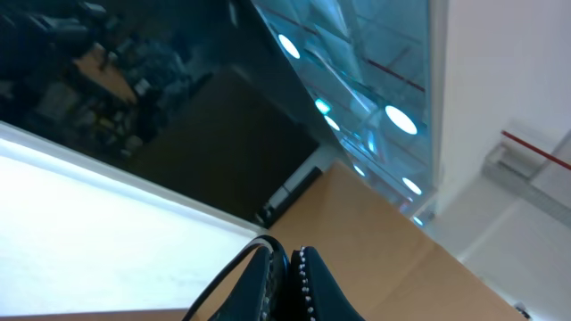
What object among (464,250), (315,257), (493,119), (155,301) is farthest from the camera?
(464,250)

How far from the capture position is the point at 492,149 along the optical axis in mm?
2864

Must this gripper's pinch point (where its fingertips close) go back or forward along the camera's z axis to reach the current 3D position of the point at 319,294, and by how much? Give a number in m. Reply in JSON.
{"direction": "back", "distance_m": 0.031}

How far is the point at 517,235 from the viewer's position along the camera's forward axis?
284.1cm

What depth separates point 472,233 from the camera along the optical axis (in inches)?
118.75

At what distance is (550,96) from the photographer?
90.39 inches

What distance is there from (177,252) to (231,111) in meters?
0.44

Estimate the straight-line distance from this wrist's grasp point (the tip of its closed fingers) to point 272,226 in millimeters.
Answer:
974

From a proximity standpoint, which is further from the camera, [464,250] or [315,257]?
[464,250]

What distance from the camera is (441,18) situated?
92.4 cm

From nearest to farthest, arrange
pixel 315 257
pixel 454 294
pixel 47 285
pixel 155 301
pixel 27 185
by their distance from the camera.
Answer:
pixel 315 257 → pixel 27 185 → pixel 47 285 → pixel 454 294 → pixel 155 301

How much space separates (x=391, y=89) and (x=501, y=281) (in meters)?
2.16

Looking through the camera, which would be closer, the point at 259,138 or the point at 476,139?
the point at 259,138

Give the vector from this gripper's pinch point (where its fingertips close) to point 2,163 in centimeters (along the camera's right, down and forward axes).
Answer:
(-42.9, -3.0, 33.8)

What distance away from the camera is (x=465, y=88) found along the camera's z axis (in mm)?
1385

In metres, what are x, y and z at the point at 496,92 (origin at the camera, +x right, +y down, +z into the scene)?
(1.241, -0.408, 1.706)

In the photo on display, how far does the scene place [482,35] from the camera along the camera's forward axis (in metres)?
1.14

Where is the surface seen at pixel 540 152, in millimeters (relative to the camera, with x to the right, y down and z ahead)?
(2153, -75, 2444)

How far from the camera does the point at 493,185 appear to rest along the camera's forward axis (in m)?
3.08

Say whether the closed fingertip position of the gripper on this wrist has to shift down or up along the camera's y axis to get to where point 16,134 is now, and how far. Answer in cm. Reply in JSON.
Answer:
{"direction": "up", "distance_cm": 7.5}

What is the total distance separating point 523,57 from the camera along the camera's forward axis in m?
1.56

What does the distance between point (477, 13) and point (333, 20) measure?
6.162 feet

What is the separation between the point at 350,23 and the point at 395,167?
69.11 inches

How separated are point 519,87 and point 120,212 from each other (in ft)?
7.89

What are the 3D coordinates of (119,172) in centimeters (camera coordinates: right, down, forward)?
(-34.9, 2.4, 60.0)

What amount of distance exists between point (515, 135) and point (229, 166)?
274.7 centimetres

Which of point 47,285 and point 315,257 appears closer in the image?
point 315,257
